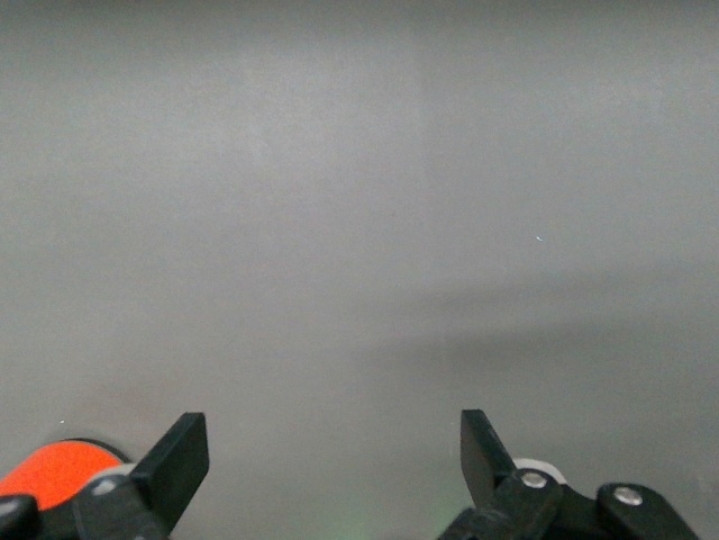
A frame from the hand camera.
I'm wondering how far the surface at (x=584, y=381) is from the can at pixel (x=57, y=473). (in cm)
Answer: Around 72.7 cm
Please tell me the depth of the can at pixel (x=57, y=473) as seen from the camera. (in cm)
Answer: Around 58.0 cm
camera to the surface at (x=461, y=324) distance pls
(in cm)
Answer: Around 59.0 cm
